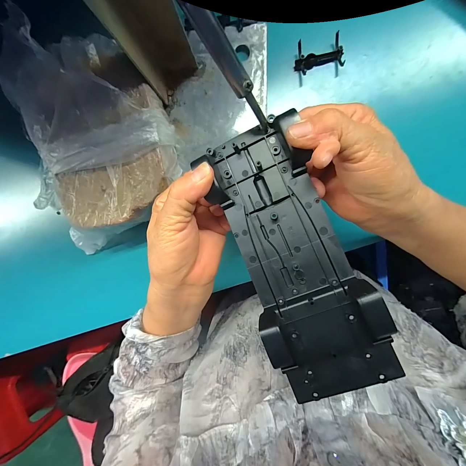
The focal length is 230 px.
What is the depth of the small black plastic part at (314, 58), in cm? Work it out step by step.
Endpoints: (294, 62), (343, 51)
Physical size: about 5.6 cm
Size in pixels = sqrt((343 - 294)^2 + (62 - 51)^2) = 50 px
Depth = focal length * physical size / size in pixels = 230 * 5.6 / 50 = 25.8 cm
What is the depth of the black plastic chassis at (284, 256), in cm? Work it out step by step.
Endpoints: (238, 135), (355, 390)
Physical size: about 19.6 cm
Size in pixels = sqrt((355 - 238)^2 + (390 - 135)^2) = 281 px
Depth = focal length * physical size / size in pixels = 230 * 19.6 / 281 = 16.0 cm
